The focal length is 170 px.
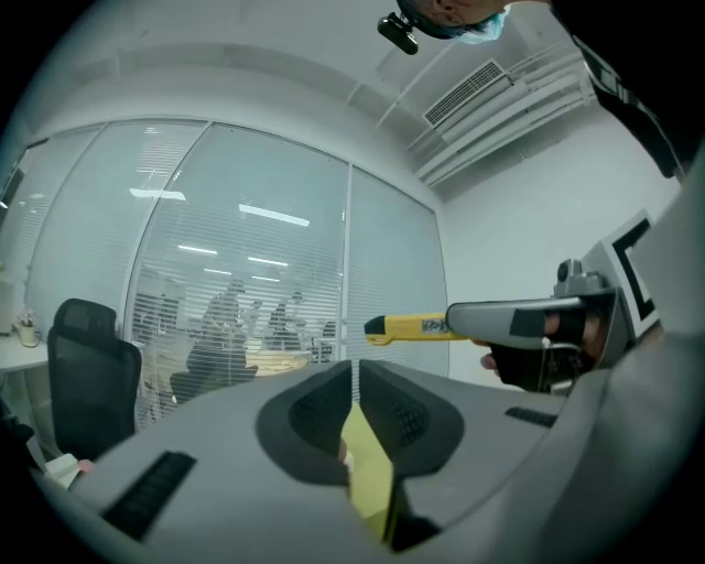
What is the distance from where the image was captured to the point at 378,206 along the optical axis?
1.194 m

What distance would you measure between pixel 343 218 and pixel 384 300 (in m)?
0.582

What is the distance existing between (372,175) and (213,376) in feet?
5.448

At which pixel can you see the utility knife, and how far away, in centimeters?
(410,327), 16.2 centimeters

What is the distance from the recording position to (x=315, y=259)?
0.869 m

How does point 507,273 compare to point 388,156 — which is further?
point 388,156

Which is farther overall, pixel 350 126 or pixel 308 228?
pixel 350 126

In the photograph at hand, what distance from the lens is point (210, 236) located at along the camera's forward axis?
62.2 centimetres

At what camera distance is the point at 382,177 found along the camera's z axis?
129.0 centimetres

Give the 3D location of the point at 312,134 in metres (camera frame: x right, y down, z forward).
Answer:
(-0.324, -1.130, 1.029)

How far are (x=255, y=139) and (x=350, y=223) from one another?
0.873 meters

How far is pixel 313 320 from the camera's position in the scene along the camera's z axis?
2.634ft

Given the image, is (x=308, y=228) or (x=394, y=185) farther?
(x=394, y=185)

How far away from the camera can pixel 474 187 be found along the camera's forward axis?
4.865ft

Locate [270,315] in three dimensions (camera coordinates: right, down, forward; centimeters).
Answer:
(-38.4, 16.4, 70.8)

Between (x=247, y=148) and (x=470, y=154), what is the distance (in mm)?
1931

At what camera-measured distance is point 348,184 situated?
1.082m

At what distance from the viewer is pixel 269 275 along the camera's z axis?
0.738 m
